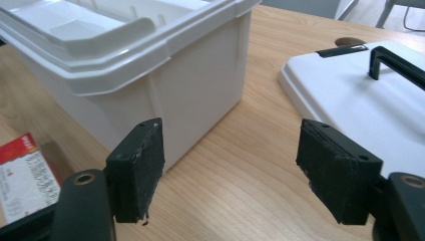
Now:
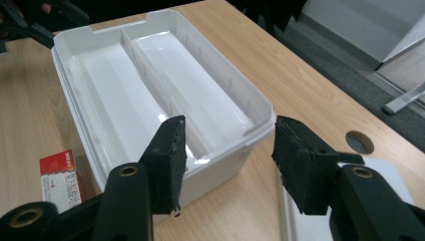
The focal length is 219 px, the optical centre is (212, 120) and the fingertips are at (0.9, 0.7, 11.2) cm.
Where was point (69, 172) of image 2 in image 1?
[31, 153]
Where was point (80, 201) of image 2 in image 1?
[53, 177]
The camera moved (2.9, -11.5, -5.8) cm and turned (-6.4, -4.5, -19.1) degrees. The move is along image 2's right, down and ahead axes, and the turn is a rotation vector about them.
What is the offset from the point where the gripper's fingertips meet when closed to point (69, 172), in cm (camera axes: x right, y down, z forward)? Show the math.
In image 1: (31, 153)
Lens distortion: small
Corrected for the turn = (31, 153) rotated by (6.4, 4.5, 19.1) degrees = (60, 73)
Shift in y = 73 − 172 = -99 px
Pixels from centre = 73 − 120 = -47 px
Depth = (focal length × move down − pixels from centre × move ahead) / shift = (219 × (-11.5) − (-47) × (-5.8)) / (-99) = (-2518.5 − 272.6) / (-99) = -2791.1 / (-99) = 28.2 cm
Right of the camera ≈ -18.6 cm
Down from the camera ≈ 6.8 cm
From the fingertips = (right, down, depth) − fingertips = (-18.6, 6.8, 28.2) − (0.9, 0.7, 11.2) = (-19.5, 6.1, 17.0) cm
Between the fingers? no
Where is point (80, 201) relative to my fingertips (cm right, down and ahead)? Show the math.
In image 1: (53, 177)
Lens distortion: small
Corrected for the turn = (53, 177) rotated by (6.4, 4.5, 19.1) degrees = (74, 101)
Shift in y = 101 − 201 = -100 px
Pixels from centre = 101 − 120 = -19 px
Depth = (focal length × move down − pixels from centre × move ahead) / shift = (219 × (-11.5) − (-19) × (-5.8)) / (-100) = (-2518.5 − 110.2) / (-100) = -2628.7 / (-100) = 26.3 cm
Right of the camera ≈ -16.0 cm
Down from the camera ≈ 9.9 cm
From the fingertips = (right, down, depth) − fingertips = (-16.0, 9.9, 26.3) − (0.9, 0.7, 11.2) = (-16.9, 9.2, 15.1) cm
Between the fingers? no
